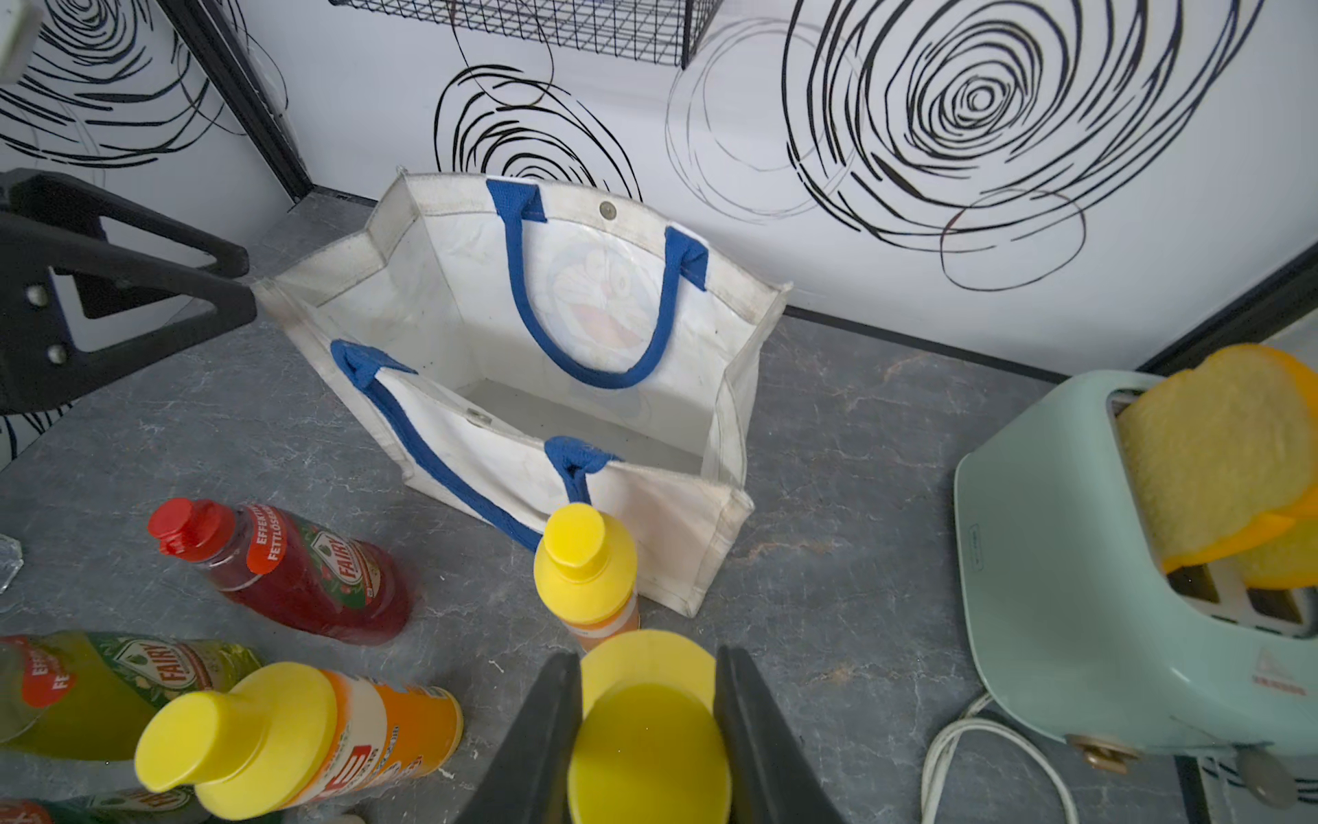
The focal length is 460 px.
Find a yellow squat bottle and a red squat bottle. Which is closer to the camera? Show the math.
Yellow squat bottle: pixel (587, 547), depth ≈ 20.1 cm
Red squat bottle: pixel (322, 581), depth ≈ 31.8 cm
Depths: 20.1 < 31.8
Closer: yellow squat bottle
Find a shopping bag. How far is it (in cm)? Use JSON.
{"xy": [524, 327], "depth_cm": 44.3}
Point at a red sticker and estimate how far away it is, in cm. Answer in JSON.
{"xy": [268, 547], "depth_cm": 27.8}
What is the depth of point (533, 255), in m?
0.382
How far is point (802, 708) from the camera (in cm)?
37.6
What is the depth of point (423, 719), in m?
0.299
